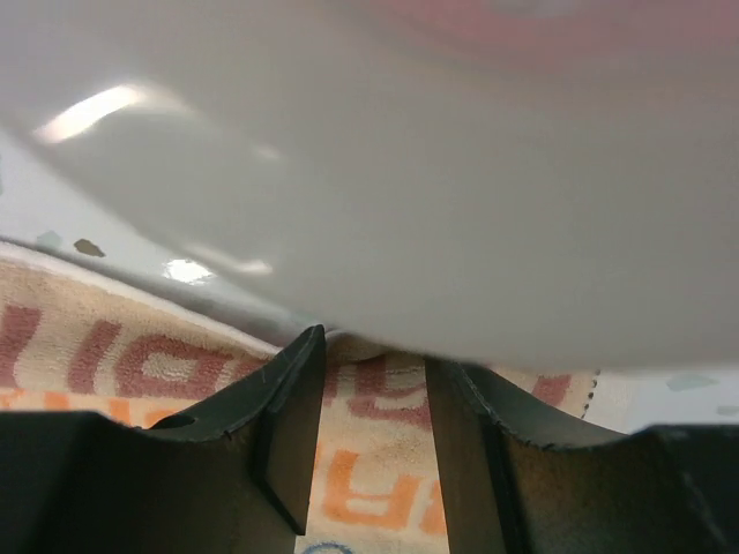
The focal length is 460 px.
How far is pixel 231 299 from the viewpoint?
0.508 ft

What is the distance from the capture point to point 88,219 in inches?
5.77

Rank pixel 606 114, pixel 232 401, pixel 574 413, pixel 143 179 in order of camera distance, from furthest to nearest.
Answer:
pixel 574 413, pixel 143 179, pixel 606 114, pixel 232 401

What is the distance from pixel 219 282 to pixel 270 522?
0.297ft

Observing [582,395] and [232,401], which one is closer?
[232,401]

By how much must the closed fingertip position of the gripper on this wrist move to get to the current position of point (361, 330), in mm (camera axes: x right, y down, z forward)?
(-4, -2, 5)

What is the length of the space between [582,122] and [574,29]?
2.2 centimetres

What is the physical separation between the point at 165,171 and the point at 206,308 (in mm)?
48

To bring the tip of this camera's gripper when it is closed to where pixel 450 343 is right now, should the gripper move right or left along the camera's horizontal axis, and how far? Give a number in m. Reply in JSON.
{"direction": "right", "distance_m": 0.025}

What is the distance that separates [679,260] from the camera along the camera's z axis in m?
0.129

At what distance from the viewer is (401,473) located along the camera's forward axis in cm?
17.2

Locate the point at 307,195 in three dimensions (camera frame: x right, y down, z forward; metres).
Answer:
(-0.021, -0.026, 0.133)

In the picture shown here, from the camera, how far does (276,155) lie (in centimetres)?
12.9

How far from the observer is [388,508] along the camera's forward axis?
0.587 feet

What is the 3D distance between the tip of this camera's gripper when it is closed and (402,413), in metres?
0.032

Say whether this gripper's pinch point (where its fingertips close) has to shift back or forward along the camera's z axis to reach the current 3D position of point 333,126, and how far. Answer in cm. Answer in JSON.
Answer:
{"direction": "back", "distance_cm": 2.6}

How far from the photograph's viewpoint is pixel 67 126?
13.2 cm

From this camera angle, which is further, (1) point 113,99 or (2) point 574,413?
(2) point 574,413

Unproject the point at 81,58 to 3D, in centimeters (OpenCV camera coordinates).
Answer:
(-8.1, -6.2, 12.2)

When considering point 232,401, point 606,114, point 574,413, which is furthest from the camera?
point 574,413

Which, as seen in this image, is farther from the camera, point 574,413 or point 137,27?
point 574,413

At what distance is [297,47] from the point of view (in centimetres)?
11.5

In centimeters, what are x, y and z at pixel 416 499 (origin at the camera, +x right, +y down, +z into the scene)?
(1.5, 8.4, 17.6)

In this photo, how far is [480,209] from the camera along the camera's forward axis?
0.129 m

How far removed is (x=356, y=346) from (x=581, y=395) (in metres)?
0.080

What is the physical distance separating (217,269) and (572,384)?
126 mm

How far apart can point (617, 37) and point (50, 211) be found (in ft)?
0.565
